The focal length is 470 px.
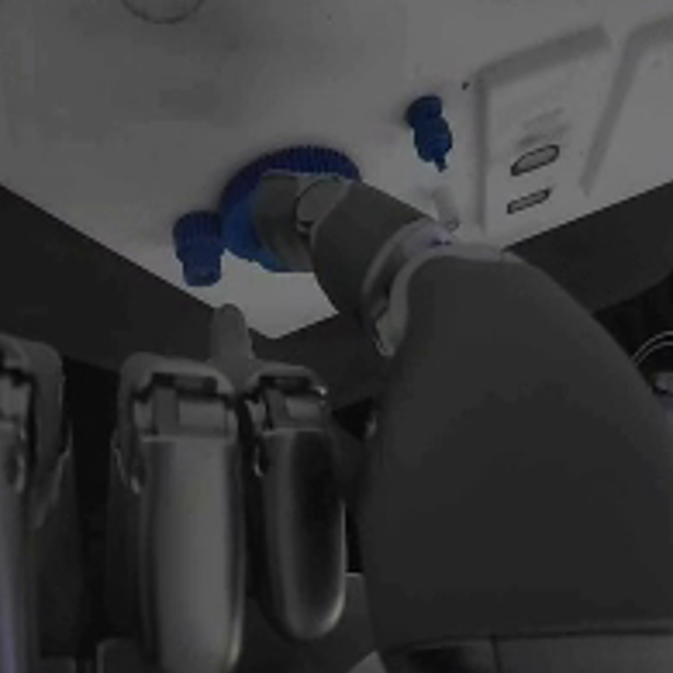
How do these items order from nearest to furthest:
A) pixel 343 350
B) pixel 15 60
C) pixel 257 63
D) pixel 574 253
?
pixel 15 60
pixel 257 63
pixel 574 253
pixel 343 350

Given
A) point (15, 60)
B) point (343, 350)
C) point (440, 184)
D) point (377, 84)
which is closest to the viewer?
point (15, 60)

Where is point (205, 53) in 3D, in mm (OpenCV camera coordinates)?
(-37, -63, 117)

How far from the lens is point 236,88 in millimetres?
132

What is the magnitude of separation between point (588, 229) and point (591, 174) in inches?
4.42

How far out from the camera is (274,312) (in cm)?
30.4

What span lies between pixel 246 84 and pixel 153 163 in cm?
4.3

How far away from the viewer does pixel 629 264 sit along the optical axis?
450 mm

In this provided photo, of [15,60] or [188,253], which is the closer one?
[15,60]

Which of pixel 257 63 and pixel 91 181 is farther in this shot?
pixel 91 181

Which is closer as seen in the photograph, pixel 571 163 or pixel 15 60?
pixel 15 60

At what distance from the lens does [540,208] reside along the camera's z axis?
0.253 meters

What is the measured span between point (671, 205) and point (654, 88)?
21.1 centimetres

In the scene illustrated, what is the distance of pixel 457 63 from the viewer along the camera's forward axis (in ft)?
0.475

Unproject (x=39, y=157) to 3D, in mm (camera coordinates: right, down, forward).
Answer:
(-97, -46, 128)

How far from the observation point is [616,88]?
0.548ft

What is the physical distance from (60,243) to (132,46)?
9.6cm

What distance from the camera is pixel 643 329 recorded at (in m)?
1.252

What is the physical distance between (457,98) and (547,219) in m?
0.150

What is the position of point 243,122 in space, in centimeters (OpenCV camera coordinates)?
(-3.1, -5.7, 14.6)

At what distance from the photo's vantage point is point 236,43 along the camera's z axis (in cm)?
11.7

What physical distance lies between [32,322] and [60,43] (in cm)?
17.3

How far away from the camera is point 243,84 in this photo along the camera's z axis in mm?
131
